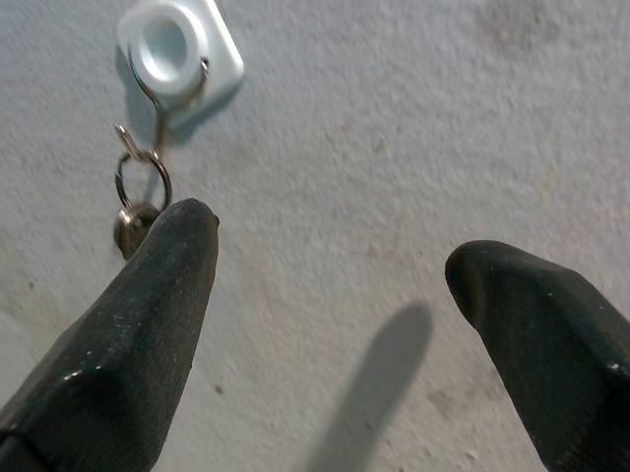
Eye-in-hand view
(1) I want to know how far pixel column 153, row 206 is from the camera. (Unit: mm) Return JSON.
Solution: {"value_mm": 160}
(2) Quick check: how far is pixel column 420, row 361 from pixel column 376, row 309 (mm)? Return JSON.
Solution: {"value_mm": 24}
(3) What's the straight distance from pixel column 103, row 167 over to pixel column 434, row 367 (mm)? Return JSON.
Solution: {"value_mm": 151}
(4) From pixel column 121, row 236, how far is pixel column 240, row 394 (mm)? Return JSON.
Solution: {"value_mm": 84}
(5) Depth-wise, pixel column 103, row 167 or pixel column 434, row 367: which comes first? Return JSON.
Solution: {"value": "pixel column 434, row 367"}
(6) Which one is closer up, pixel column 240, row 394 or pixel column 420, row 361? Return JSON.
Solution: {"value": "pixel column 420, row 361"}
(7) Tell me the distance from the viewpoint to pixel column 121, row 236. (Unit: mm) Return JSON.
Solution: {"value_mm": 158}
